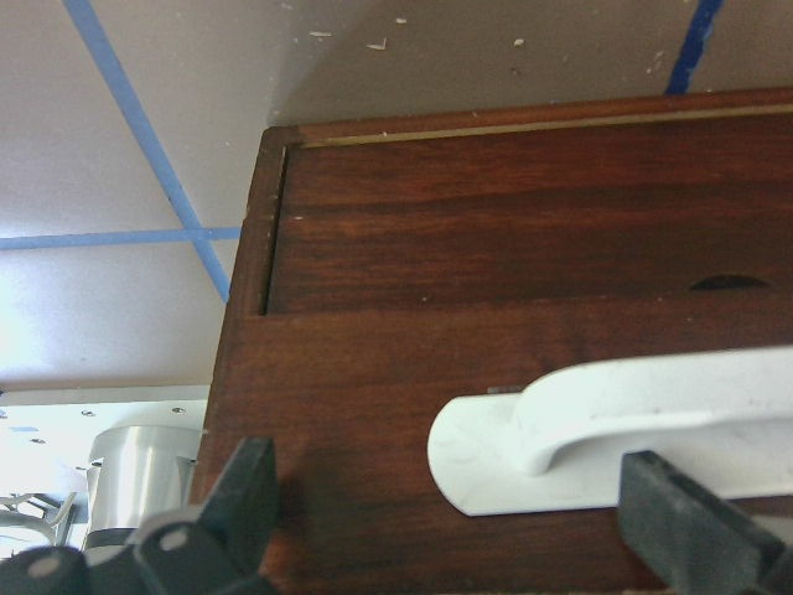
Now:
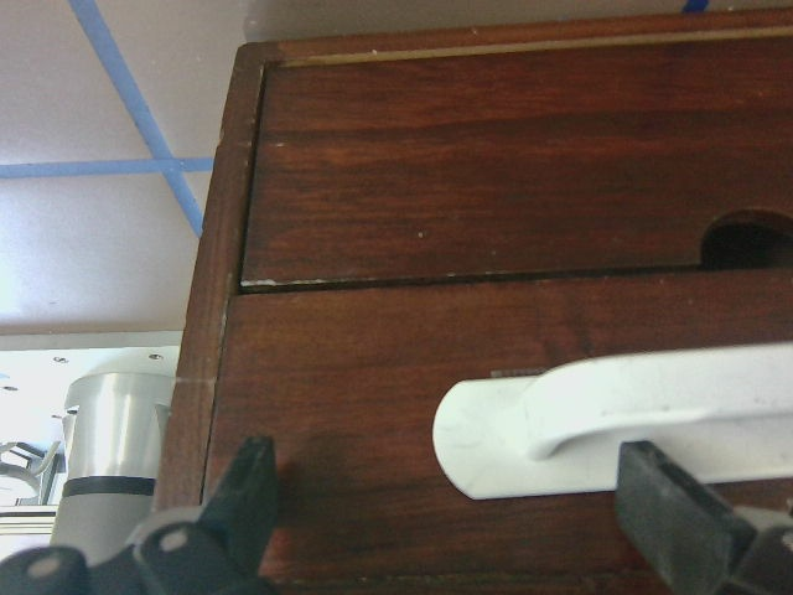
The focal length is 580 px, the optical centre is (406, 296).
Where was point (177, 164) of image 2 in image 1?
[206, 233]
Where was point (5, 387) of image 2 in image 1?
[32, 439]
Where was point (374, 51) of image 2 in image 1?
[385, 133]
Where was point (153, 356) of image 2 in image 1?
[176, 409]
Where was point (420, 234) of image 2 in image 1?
[424, 298]
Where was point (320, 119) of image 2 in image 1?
[335, 195]
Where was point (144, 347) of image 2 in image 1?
[167, 401]
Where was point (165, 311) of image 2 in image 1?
[191, 367]
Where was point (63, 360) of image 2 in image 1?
[90, 413]
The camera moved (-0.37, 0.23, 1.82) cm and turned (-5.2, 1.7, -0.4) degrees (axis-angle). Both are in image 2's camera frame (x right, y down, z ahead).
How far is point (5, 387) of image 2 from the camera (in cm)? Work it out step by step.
Same point in image 1: (32, 439)
Lens distortion: small
With the camera's turn undone = (32, 439) rotated by (5.2, -1.7, 0.4) degrees = (13, 384)
Parallax in x = 13 − 5 = 8 px, too small to triangulate
Depth by eye ≈ 52.5 cm
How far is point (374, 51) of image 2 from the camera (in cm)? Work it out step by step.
Same point in image 1: (385, 133)
Lens distortion: small
With the camera's turn undone = (385, 133) rotated by (5.2, -1.7, 0.4) degrees = (368, 74)
Parallax in y = 74 − 51 = 23 px
Pixels from centre = 74 − 296 = -222 px
Depth = (focal length × move down − pixels from centre × move ahead) / parallax = (580 × 0.23 − (-222) × 1.82) / 23 = (133.4 − (-404.04)) / 23 = 537.44 / 23 = 23.4 cm
